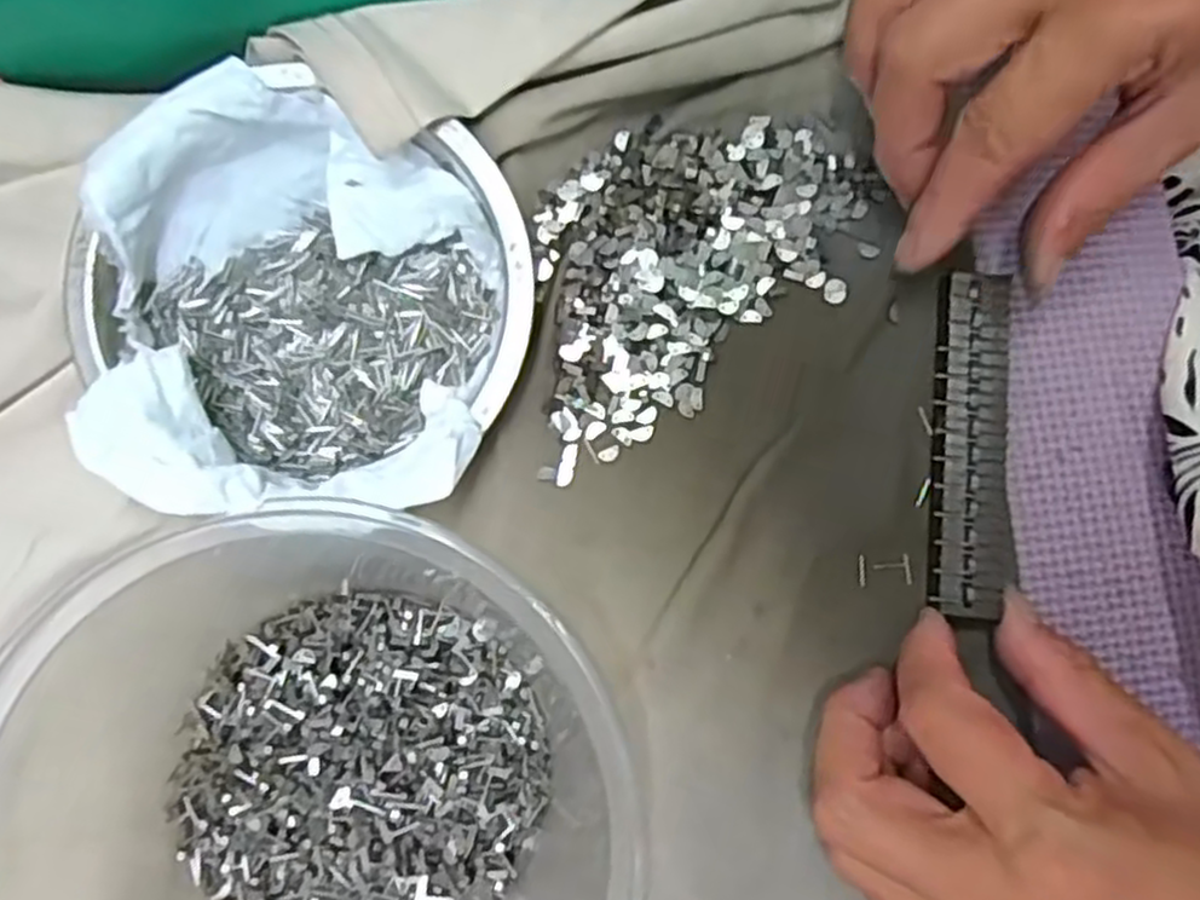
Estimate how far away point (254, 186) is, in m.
0.233
